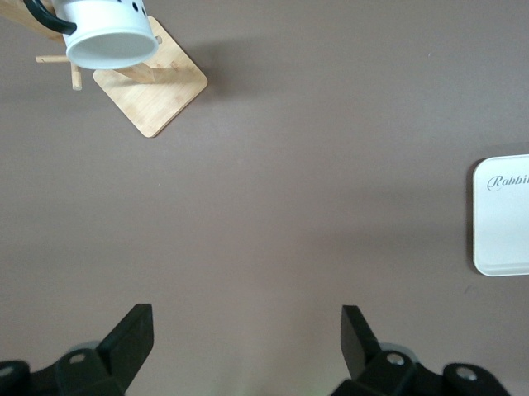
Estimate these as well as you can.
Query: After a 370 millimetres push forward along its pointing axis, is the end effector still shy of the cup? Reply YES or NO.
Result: NO
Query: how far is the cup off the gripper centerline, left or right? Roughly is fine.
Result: 145 millimetres to the left
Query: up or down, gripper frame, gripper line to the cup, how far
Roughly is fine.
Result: 212 millimetres up
